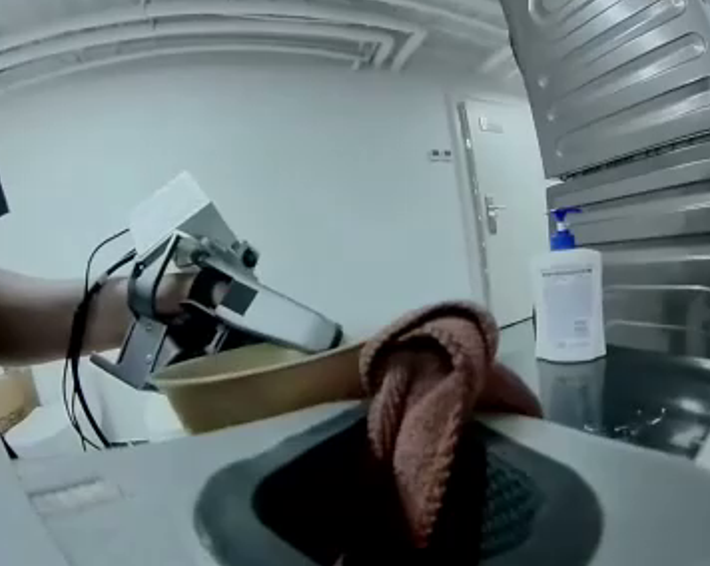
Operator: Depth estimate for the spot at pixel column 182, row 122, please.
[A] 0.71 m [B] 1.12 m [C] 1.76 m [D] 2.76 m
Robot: [C] 1.76 m
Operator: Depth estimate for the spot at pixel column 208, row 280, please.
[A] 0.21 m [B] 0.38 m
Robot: [A] 0.21 m
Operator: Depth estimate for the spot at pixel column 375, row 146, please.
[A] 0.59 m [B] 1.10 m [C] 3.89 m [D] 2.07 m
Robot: [D] 2.07 m
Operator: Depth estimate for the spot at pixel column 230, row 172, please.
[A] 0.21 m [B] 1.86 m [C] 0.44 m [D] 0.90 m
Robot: [B] 1.86 m
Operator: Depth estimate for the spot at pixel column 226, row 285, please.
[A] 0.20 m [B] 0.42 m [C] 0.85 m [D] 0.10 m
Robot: [A] 0.20 m
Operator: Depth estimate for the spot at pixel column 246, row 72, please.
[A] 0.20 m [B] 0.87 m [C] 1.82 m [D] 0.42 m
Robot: [C] 1.82 m
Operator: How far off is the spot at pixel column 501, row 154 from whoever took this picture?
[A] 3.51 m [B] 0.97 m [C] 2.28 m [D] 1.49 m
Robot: [C] 2.28 m
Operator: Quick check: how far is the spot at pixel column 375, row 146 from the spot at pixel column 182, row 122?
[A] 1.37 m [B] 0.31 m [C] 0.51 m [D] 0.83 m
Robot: [A] 1.37 m
